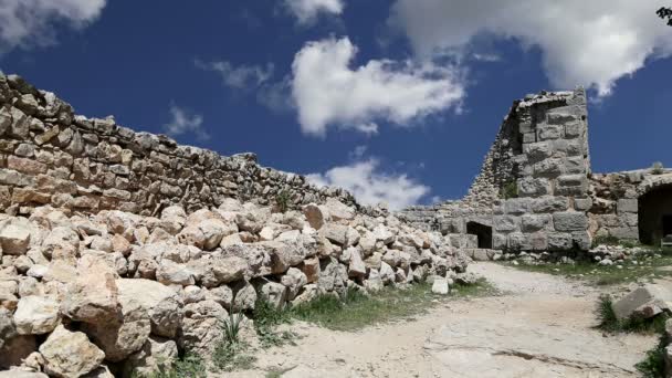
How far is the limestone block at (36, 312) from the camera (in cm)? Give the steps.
Edges: (12, 315), (59, 315)
Physical size ≈ 30.0 cm
Size in the image = 59 − 12 = 47 px
Focal length ≈ 510 px
Depth = focal length × physical size / size in the image = 510 × 30.0 / 47 = 325.5 cm
